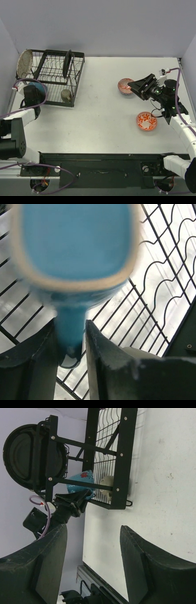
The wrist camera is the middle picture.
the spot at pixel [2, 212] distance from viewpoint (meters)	0.17
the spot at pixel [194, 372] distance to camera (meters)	0.03
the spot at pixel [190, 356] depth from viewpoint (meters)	0.28
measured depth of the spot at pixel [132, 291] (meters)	0.28
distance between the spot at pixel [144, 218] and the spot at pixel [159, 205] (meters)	0.04
